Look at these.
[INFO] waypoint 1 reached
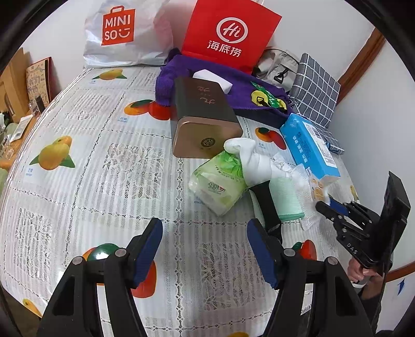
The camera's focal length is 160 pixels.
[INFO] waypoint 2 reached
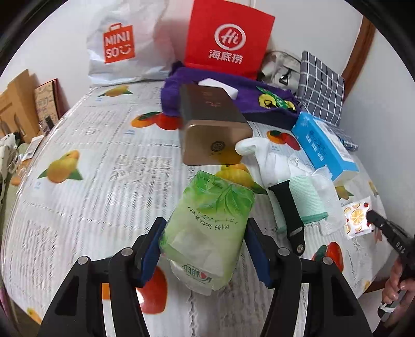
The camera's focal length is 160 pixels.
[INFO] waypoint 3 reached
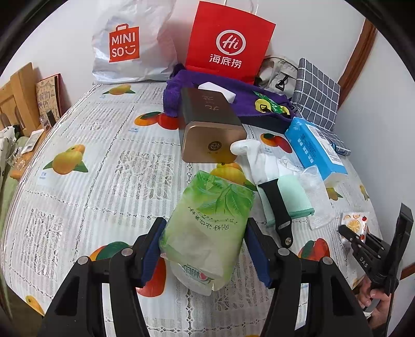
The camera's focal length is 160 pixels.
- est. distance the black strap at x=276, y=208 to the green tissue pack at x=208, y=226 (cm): 12.1
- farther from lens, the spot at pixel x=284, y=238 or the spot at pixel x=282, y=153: spot at pixel x=282, y=153
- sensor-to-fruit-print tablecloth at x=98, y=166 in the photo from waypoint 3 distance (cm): 18.2
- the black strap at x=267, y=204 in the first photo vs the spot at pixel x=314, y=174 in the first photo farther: spot at pixel x=314, y=174 in the first photo
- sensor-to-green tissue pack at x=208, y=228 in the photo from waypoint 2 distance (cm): 9.8
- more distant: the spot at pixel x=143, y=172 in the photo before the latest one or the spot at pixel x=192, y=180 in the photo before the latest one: spot at pixel x=143, y=172 in the photo before the latest one
